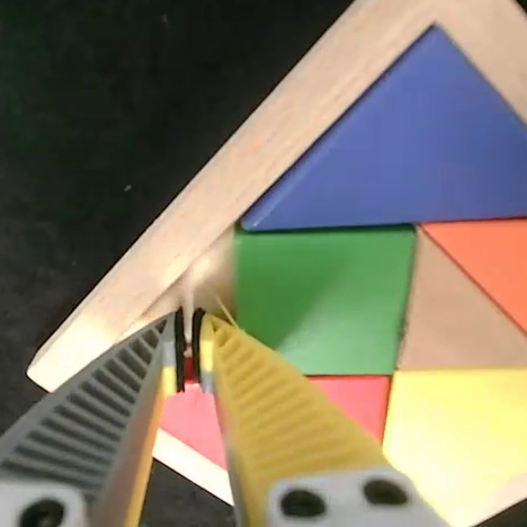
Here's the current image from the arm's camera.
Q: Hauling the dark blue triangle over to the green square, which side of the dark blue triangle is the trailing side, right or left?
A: right
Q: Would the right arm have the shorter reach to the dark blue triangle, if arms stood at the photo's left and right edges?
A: yes
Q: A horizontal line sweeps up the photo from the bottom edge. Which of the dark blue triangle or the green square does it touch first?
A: the green square
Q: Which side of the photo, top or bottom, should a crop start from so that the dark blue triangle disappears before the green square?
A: top
